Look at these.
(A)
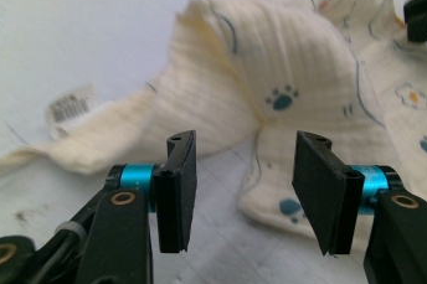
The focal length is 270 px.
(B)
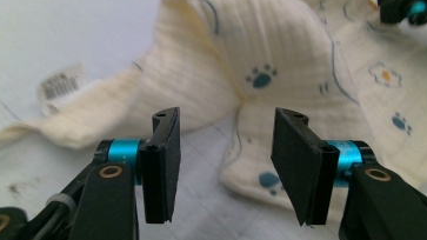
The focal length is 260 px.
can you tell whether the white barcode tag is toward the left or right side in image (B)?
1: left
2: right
1: left
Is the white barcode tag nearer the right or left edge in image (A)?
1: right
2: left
2: left
